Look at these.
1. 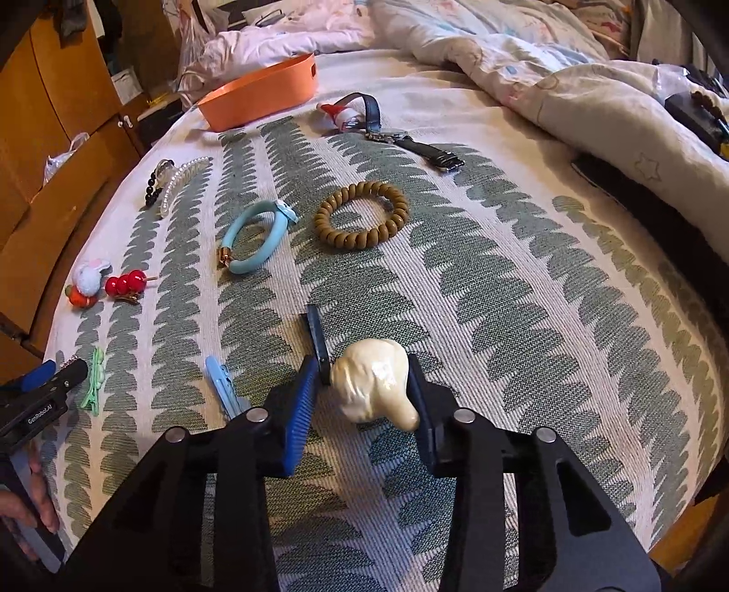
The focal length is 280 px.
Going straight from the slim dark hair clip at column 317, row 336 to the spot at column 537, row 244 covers 6 inches.
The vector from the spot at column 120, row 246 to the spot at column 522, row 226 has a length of 15 inches.
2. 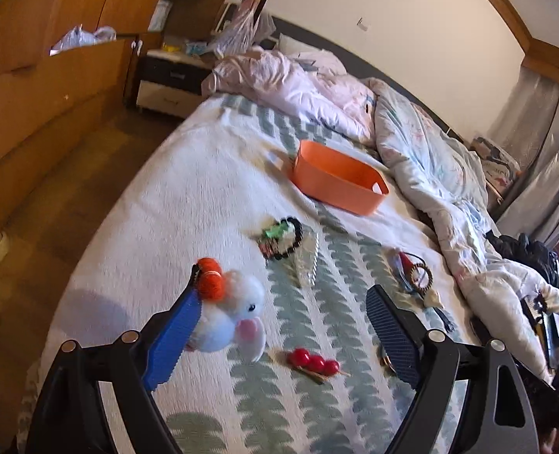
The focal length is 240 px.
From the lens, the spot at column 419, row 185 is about 28 inches away.
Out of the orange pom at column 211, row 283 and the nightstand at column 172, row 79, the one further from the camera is the nightstand.
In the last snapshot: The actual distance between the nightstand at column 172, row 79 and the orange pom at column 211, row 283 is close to 57 inches.
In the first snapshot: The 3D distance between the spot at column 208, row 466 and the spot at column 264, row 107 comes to 18 inches.
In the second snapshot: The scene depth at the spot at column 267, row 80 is 29 inches.
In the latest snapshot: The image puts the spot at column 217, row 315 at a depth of 5 inches.
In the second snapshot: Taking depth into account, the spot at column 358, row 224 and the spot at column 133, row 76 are 60 inches apart.
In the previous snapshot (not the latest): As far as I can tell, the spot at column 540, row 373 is 4 inches from the camera.
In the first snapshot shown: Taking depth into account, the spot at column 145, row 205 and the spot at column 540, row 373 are 17 inches apart.
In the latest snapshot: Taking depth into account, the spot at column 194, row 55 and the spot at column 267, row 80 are 31 inches apart.
